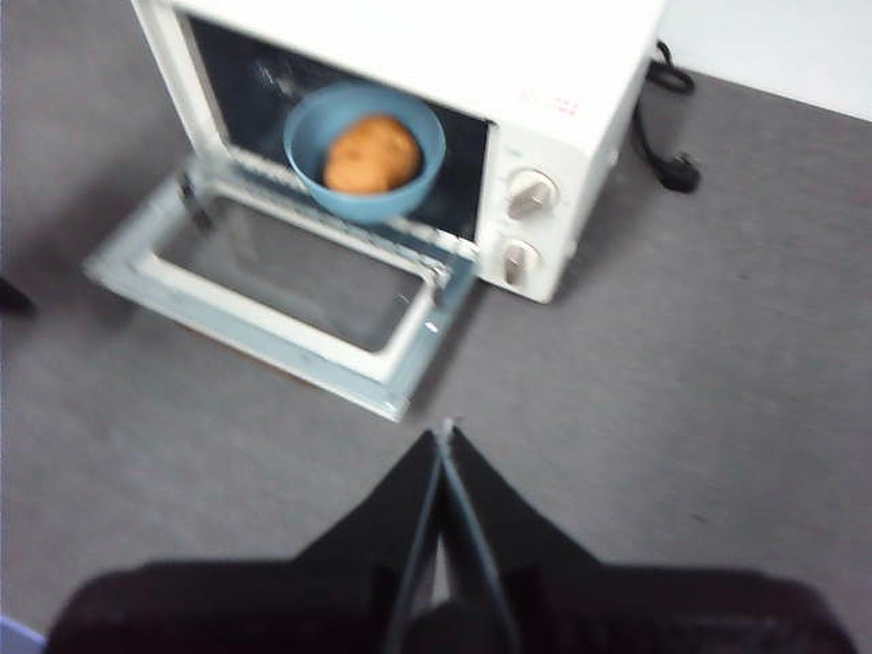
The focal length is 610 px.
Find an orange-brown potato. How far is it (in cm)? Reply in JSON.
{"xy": [374, 157], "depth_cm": 45.9}
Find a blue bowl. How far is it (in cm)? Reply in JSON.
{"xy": [334, 108], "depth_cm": 49.1}
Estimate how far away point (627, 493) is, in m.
0.481
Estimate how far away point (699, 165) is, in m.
0.669
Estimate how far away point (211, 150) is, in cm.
58.5
